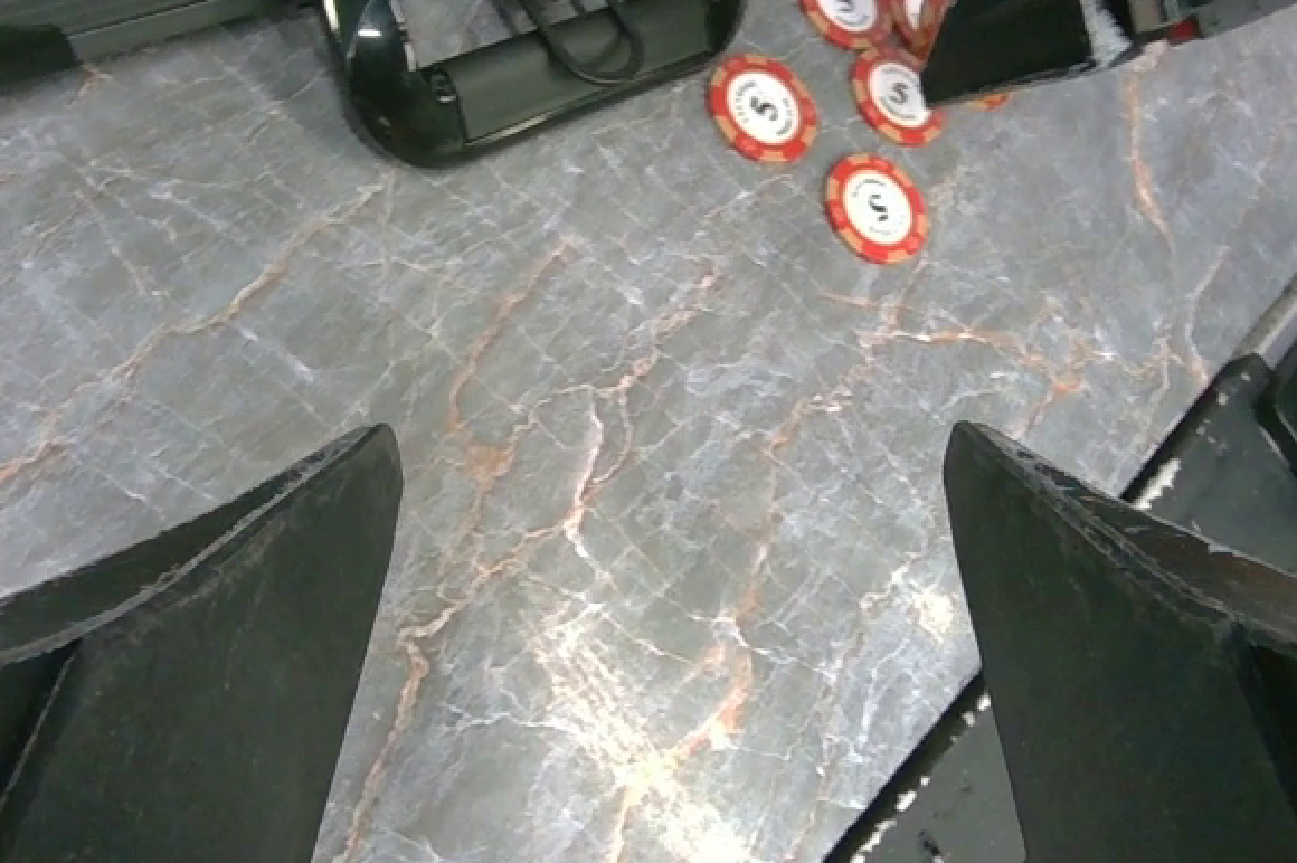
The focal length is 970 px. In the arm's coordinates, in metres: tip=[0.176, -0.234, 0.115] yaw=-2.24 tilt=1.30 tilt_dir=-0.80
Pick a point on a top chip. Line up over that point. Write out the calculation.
Top chip: at (844, 3)
Going straight down, the gripper lands at: (499, 554)
Offset right in the image ≈ 0.113 m
Offset up in the image ≈ 0.203 m
Image right, in the arm's axes = (cos(yaw), sin(yaw)) = (cos(-2.24), sin(-2.24)) = (-0.620, -0.784)
Image up, in the arm's axes = (-sin(yaw), cos(yaw)) = (0.784, -0.620)
Move = offset right * image right + offset up * image up = 0.113 * (-0.620, -0.784) + 0.203 * (0.784, -0.620) = (0.089, -0.214) m
New position = tip + move = (0.176, -0.234) + (0.089, -0.214) = (0.265, -0.448) m
Length of the move = sqrt(0.089^2 + (-0.214)^2) = 0.232 m
Lined up already (within 0.02 m)? 0.232 >= 0.02, so no
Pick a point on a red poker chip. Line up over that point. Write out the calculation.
Red poker chip: at (875, 204)
Going straight down, the gripper lands at: (499, 554)
Offset right in the image ≈ 0.120 m
Offset up in the image ≈ 0.123 m
Image right, in the arm's axes = (cos(yaw), sin(yaw)) = (cos(-2.24), sin(-2.24)) = (-0.620, -0.784)
Image up, in the arm's axes = (-sin(yaw), cos(yaw)) = (0.784, -0.620)
Move = offset right * image right + offset up * image up = 0.120 * (-0.620, -0.784) + 0.123 * (0.784, -0.620) = (0.022, -0.170) m
New position = tip + move = (0.176, -0.234) + (0.022, -0.170) = (0.198, -0.404) m
Length of the move = sqrt(0.022^2 + (-0.170)^2) = 0.171 m
Lined up already (within 0.02 m)? 0.171 >= 0.02, so no
